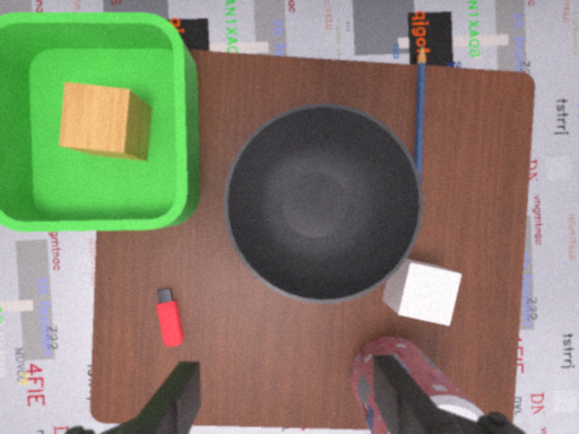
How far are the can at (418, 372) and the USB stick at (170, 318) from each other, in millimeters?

approx 212 mm

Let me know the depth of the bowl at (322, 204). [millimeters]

316 mm from the camera.

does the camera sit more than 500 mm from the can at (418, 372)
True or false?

false

